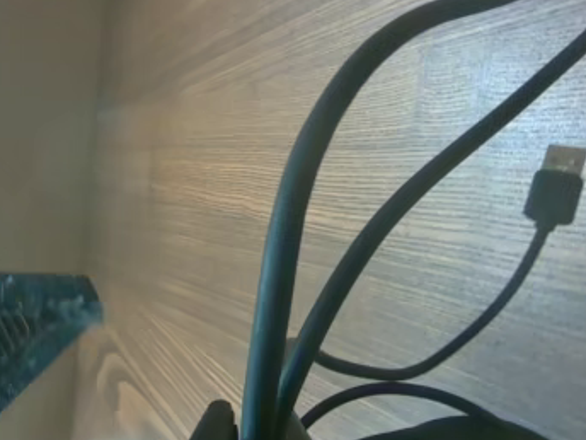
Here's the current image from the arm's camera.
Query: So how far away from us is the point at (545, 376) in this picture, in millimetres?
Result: 216mm
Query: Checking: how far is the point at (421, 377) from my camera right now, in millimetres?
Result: 264mm
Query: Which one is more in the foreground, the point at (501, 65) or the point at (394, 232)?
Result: the point at (501, 65)
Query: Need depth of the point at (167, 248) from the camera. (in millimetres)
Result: 530mm
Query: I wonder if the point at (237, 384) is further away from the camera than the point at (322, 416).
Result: yep
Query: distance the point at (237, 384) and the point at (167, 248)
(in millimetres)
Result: 178mm
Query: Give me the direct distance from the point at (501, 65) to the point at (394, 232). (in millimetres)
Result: 92mm
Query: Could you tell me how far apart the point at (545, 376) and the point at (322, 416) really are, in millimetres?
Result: 143mm
